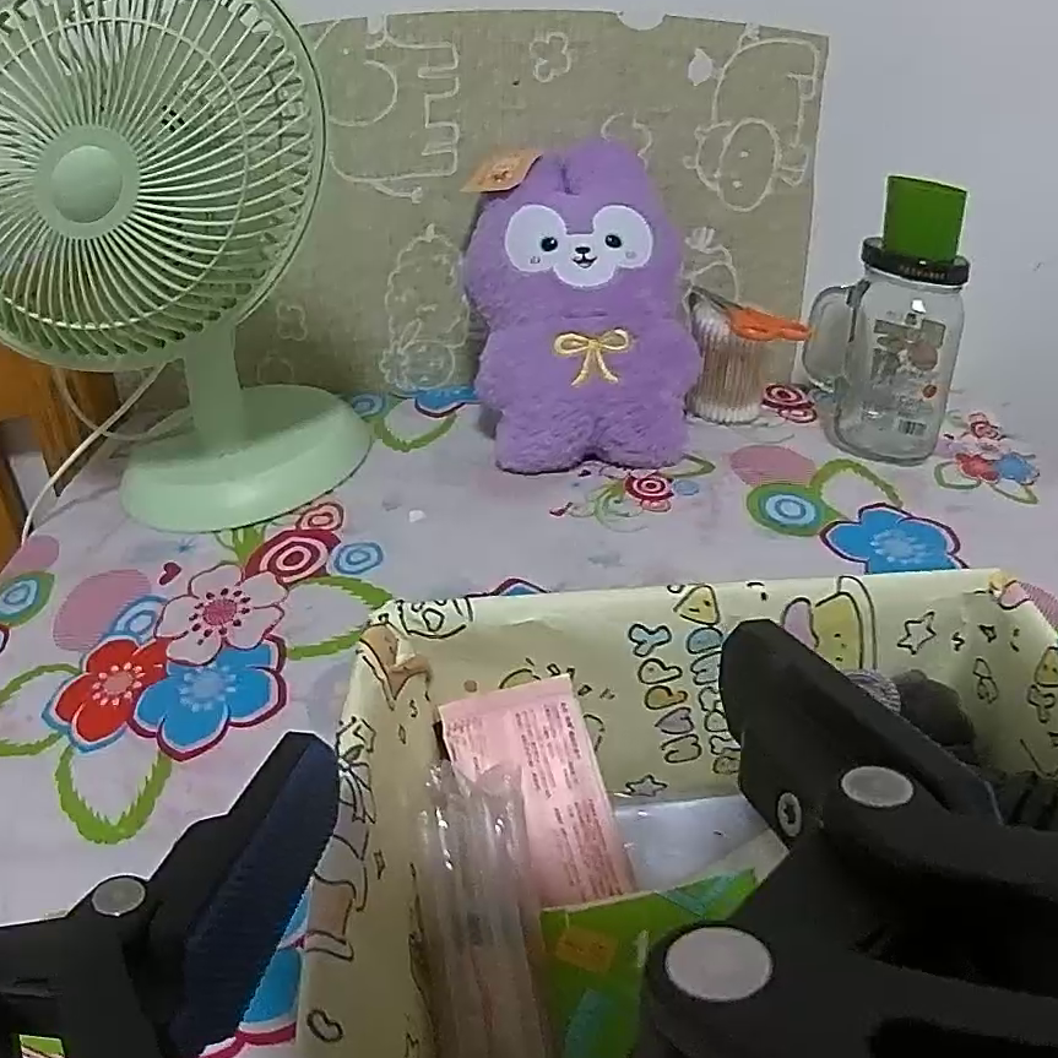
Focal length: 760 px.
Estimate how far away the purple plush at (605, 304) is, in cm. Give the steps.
Actual span ≈ 12.0 cm
Edges: (486, 317), (678, 297)
Span in pixels = √((678 - 486)² + (317 - 297)²) = 193 px
Distance = focal length · actual span / span in pixels = 760 · 12.0 / 193 = 47.3 cm
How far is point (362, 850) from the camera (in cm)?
14.2
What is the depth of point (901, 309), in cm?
43.3
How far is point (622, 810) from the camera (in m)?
0.241
